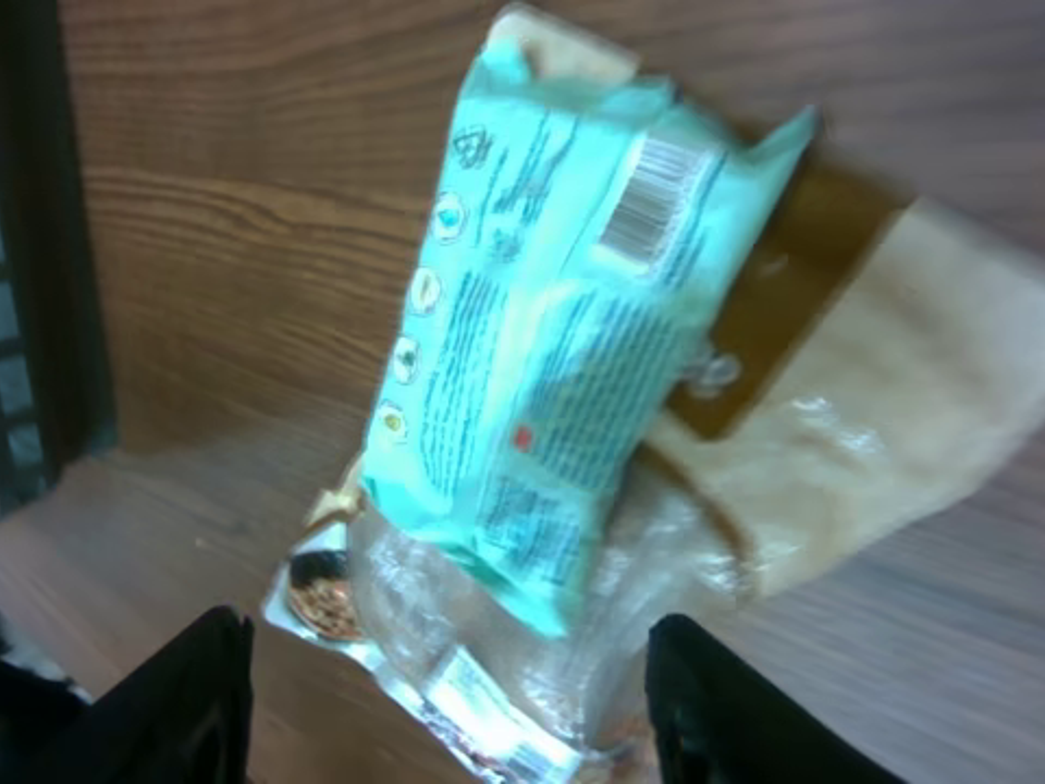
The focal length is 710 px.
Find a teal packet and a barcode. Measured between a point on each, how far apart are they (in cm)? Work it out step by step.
Teal packet: pixel (608, 197), depth: about 15.1 cm
Barcode: pixel (636, 236), depth: about 14.9 cm
Gap across the image: about 1.0 cm
Depth gap = 15.1 - 14.9 = 0.2 cm
Distance = sqrt(gap across the image^2 + depth gap^2) = sqrt(1.0^2 + 0.2^2) = 1.0 cm
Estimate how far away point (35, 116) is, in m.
0.320
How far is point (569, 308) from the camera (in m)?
0.154
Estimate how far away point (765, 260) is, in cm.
15.3
